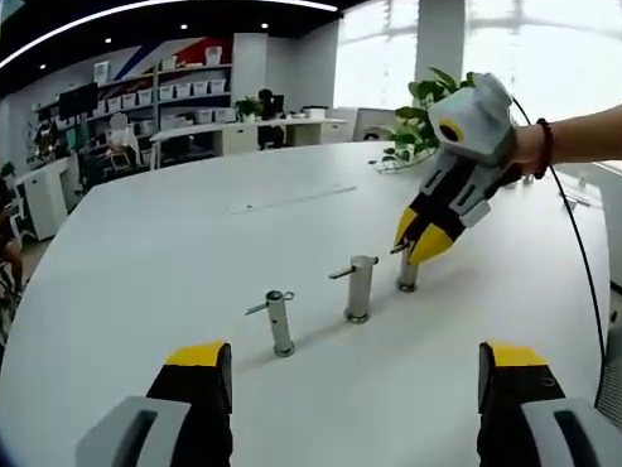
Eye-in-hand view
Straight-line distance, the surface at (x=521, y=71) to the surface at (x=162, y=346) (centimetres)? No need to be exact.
About 282 centimeters apart.
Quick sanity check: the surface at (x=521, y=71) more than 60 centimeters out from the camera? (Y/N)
Y
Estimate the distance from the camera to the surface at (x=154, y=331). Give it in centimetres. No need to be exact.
I'd estimate 23 centimeters.
